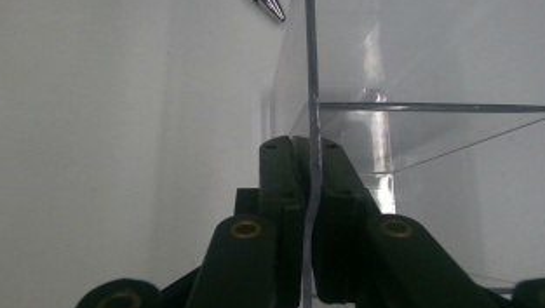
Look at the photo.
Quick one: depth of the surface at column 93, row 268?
Roughly 162 millimetres from the viewpoint.
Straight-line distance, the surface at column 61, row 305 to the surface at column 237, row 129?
About 108 millimetres apart.
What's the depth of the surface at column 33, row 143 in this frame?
170 millimetres from the camera.
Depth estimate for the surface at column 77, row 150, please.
About 172 millimetres from the camera.
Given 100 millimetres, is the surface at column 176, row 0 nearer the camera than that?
no
